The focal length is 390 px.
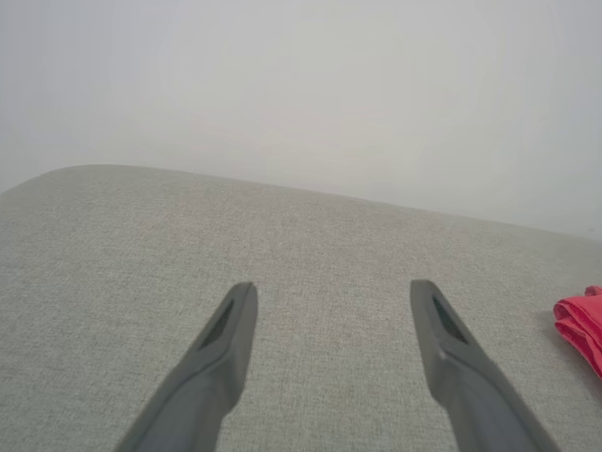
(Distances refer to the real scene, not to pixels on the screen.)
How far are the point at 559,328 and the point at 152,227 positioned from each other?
1.213 ft

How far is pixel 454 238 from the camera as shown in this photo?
1.396ft

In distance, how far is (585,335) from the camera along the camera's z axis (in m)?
0.260

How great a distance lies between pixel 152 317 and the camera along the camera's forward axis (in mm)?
280

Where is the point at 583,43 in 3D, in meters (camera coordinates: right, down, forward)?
(0.444, -0.289, 0.555)

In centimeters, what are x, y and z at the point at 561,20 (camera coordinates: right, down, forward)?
(39.8, -31.5, 54.3)

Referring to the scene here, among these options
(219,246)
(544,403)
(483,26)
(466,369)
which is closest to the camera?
(466,369)

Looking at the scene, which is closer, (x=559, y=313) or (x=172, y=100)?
(x=559, y=313)

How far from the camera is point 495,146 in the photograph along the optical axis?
2.102 ft

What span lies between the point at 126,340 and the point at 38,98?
1.876 ft

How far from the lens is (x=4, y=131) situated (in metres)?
0.683

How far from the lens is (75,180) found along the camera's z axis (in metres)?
0.489

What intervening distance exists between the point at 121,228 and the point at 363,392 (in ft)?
0.896

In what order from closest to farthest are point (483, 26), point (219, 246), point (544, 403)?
point (544, 403) → point (219, 246) → point (483, 26)

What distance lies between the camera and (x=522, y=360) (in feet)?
0.882

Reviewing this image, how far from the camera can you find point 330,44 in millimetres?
585

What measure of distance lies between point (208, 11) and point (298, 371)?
1.770 ft

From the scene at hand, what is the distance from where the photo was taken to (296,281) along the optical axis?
1.069 feet

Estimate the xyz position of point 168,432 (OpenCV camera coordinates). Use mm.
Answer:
(-22, 34, 65)

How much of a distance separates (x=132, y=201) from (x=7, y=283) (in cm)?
15.6

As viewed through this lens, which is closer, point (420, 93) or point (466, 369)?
point (466, 369)

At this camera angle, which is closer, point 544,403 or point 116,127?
point 544,403

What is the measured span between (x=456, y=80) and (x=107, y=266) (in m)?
0.555
